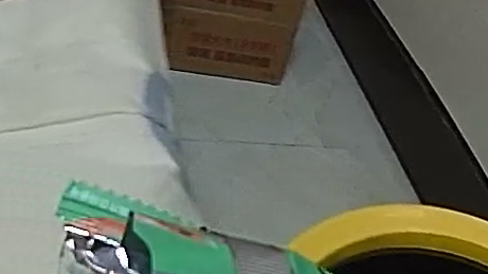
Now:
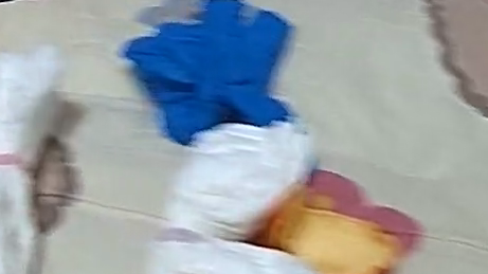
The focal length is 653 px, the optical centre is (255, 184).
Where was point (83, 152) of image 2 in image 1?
out of view
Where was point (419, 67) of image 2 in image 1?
out of view
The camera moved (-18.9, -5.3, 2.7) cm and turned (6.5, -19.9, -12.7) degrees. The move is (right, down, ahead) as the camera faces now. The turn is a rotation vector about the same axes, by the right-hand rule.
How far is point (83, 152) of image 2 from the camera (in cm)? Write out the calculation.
Same point in image 1: out of view, so can't triangulate
Depth by eye ≈ 30.9 cm
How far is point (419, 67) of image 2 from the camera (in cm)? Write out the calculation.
Same point in image 1: out of view, so can't triangulate
Depth by eye ≈ 39.8 cm
